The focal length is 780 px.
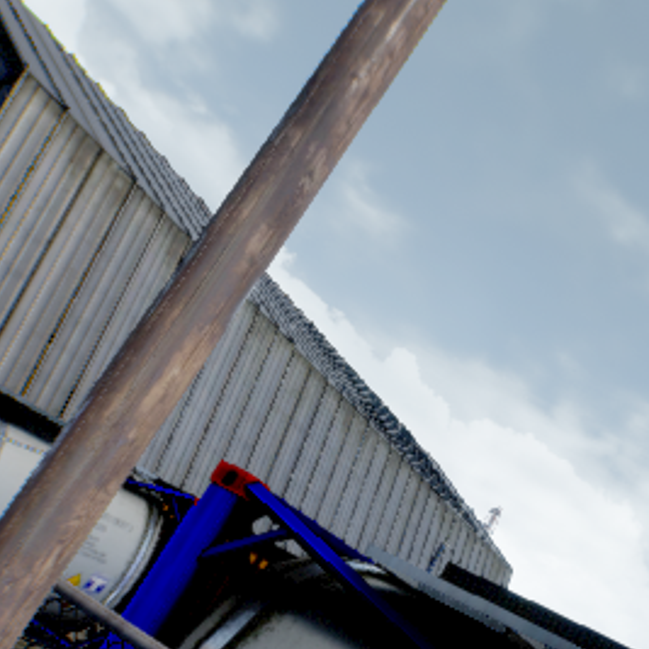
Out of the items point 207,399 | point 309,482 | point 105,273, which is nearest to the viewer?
point 105,273

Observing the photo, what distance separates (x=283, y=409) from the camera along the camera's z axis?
35.5 meters

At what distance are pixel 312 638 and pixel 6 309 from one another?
23.4 metres

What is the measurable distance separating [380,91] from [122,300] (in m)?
26.6

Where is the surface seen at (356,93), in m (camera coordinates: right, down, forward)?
(0.13, -0.70, 2.71)

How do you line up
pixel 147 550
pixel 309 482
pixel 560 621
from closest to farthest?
pixel 147 550 → pixel 560 621 → pixel 309 482

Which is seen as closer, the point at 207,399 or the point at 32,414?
the point at 32,414

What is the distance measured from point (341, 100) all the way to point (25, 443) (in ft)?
31.5

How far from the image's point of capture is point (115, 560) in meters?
12.1

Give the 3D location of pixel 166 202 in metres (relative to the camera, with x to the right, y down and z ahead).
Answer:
(-5.46, -4.07, 32.32)

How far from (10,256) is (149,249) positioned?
5.06 metres

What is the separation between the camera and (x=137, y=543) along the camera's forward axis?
1243 cm

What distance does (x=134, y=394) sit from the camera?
7.76ft

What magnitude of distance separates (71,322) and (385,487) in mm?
20883

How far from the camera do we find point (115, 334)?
28.5 metres

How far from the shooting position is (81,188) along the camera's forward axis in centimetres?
2761

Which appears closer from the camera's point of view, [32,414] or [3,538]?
[3,538]

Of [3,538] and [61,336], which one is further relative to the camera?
[61,336]

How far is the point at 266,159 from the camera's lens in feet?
8.59

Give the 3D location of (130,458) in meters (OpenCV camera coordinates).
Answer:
(-0.54, 0.41, 2.36)

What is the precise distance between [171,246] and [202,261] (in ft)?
93.4

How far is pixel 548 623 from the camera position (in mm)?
25597

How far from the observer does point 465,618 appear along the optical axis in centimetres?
417
